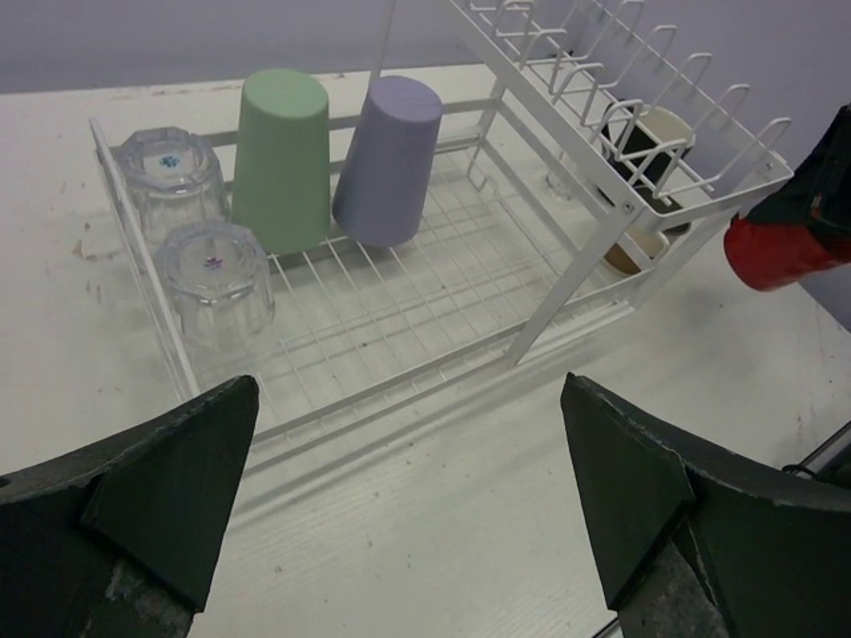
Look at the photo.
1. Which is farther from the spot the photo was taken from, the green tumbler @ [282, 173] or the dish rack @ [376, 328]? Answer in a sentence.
Measured from the camera, the farther of the green tumbler @ [282, 173] and the dish rack @ [376, 328] is the dish rack.
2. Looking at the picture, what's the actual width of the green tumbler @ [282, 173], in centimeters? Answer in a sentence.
From the image, the width of the green tumbler @ [282, 173] is estimated at 7.0 centimeters.
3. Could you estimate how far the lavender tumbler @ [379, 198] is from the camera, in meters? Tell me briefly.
The lavender tumbler @ [379, 198] is at a depth of 0.443 meters.
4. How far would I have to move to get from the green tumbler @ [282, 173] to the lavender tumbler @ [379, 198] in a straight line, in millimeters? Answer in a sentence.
The actual distance between the green tumbler @ [282, 173] and the lavender tumbler @ [379, 198] is close to 87 millimeters.
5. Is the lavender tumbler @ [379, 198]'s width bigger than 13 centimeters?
no
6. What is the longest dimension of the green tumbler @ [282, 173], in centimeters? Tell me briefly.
At its longest, the green tumbler @ [282, 173] measures roughly 14.3 centimeters.
